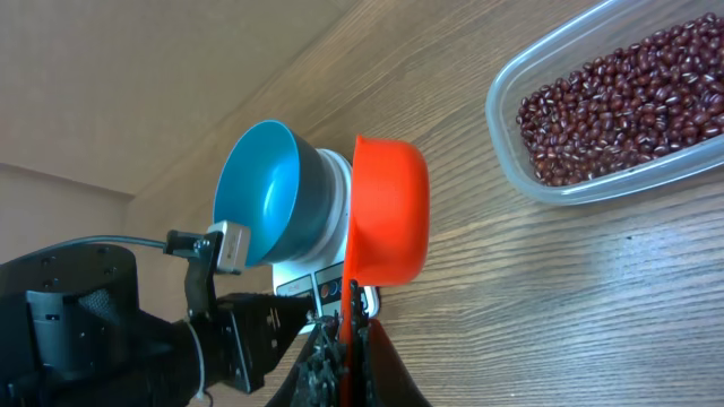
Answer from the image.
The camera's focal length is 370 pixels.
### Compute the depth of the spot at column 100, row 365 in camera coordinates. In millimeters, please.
Roughly 212 millimeters from the viewpoint.

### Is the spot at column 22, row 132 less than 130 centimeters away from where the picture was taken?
Yes.

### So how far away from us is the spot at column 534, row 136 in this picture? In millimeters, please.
Somewhere near 274 millimeters.

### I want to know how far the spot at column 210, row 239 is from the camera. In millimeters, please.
294 millimeters.

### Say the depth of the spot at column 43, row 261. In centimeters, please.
Somewhere near 20.9 centimeters.

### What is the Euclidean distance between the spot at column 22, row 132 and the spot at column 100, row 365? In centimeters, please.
Somewhere around 76.1 centimeters.

